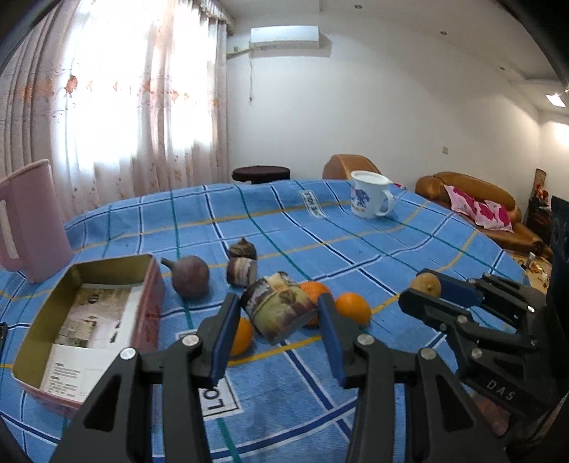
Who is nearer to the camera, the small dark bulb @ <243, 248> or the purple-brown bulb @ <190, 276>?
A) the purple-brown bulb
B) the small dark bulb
A) the purple-brown bulb
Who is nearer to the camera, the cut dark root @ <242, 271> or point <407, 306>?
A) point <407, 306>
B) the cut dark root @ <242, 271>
A) point <407, 306>
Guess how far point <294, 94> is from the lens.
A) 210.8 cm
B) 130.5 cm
A) 210.8 cm
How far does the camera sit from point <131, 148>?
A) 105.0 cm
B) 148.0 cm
A) 105.0 cm
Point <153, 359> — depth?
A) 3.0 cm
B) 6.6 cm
B) 6.6 cm
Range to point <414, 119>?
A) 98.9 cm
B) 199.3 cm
B) 199.3 cm
